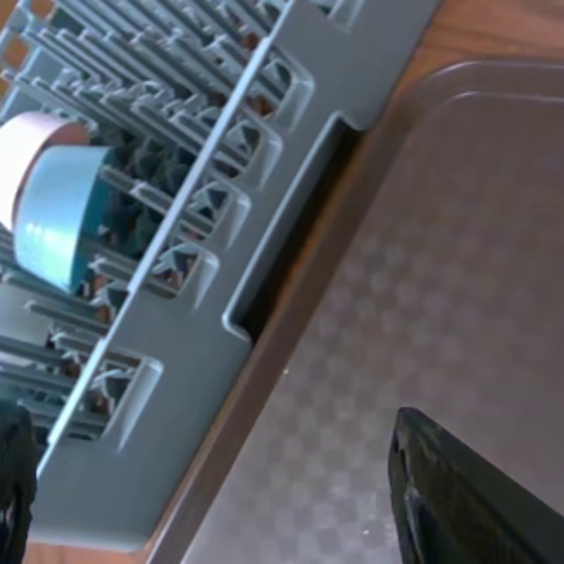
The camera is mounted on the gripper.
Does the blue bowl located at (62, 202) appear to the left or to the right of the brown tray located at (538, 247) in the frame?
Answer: Left.
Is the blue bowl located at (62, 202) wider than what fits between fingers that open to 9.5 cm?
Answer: No.
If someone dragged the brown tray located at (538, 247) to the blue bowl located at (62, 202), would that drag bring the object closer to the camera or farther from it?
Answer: Farther.
